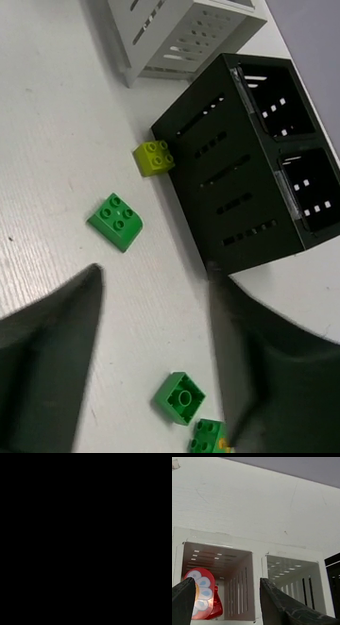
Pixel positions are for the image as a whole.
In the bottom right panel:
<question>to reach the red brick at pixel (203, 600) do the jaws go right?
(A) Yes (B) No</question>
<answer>(B) No</answer>
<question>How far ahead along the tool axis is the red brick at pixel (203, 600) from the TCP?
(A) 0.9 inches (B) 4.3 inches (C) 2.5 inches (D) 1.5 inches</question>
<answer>(A) 0.9 inches</answer>
